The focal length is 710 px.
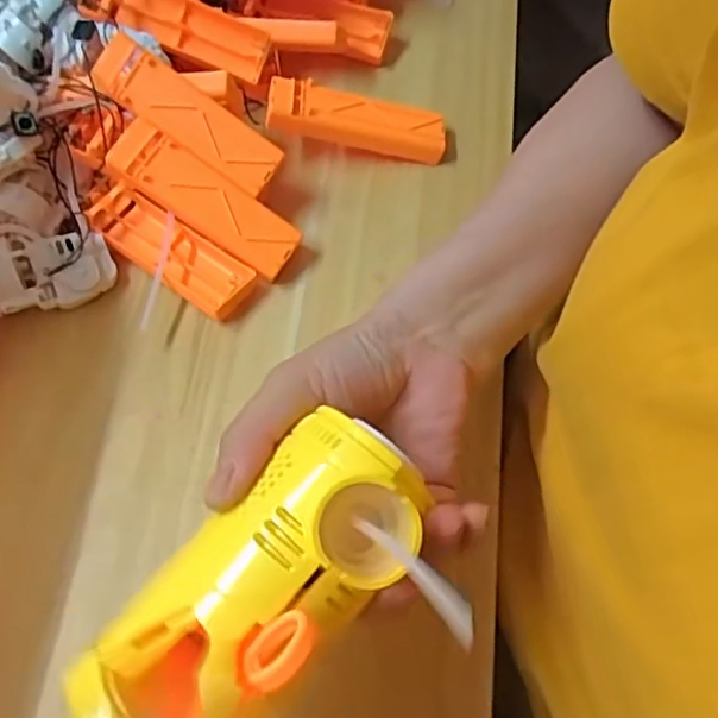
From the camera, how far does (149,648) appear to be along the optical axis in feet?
0.71

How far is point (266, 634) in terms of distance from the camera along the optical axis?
0.696 ft

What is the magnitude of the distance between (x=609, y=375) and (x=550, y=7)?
111.4cm

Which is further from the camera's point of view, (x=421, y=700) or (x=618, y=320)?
(x=421, y=700)

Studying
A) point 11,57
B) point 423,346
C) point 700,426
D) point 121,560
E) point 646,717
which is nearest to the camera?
point 700,426

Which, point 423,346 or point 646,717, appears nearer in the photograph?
point 646,717

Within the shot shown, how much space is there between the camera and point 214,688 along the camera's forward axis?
0.19m

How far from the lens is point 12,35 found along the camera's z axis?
1.340ft

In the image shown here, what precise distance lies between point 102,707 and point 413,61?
0.43 meters

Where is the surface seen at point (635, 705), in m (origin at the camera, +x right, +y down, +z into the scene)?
(0.094, 0.118, 0.241)

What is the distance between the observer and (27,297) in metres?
0.38

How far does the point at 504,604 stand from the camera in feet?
1.10

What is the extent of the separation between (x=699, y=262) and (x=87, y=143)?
331mm

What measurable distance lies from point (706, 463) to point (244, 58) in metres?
0.35

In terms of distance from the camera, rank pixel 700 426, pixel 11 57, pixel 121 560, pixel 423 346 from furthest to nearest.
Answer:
pixel 11 57 > pixel 121 560 > pixel 423 346 > pixel 700 426

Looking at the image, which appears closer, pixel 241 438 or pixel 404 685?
pixel 241 438

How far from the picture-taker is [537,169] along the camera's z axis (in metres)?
0.34

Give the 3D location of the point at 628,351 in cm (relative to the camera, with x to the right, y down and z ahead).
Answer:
(9.2, -0.3, 24.1)

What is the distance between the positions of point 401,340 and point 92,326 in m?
0.20

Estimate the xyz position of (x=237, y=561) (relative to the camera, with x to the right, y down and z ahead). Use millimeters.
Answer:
(-38, 63, 220)

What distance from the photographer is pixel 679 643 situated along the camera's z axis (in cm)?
21.8

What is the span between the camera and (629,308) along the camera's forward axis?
0.794 feet

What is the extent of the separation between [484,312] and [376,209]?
5.83 inches
